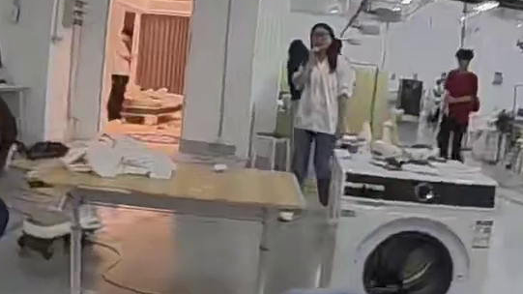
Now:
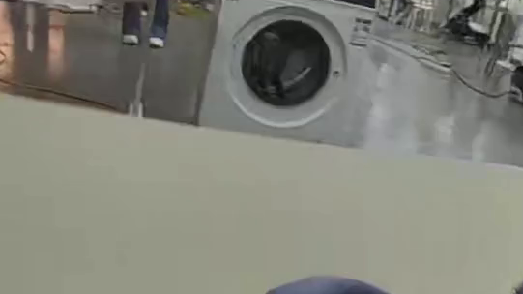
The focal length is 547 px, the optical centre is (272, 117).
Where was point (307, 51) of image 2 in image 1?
[427, 249]
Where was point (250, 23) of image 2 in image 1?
[369, 238]
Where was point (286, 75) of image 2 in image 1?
[407, 273]
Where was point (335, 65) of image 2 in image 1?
[458, 268]
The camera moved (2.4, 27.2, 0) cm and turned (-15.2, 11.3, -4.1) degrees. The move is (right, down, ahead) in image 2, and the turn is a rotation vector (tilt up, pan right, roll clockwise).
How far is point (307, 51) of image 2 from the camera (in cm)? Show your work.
Same point in image 1: (427, 249)
Lens distortion: too large to triangulate
Depth by eye ≈ 218.1 cm
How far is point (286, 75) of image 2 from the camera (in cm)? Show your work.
Same point in image 1: (407, 273)
Lens distortion: too large to triangulate
Depth by eye ≈ 221.9 cm
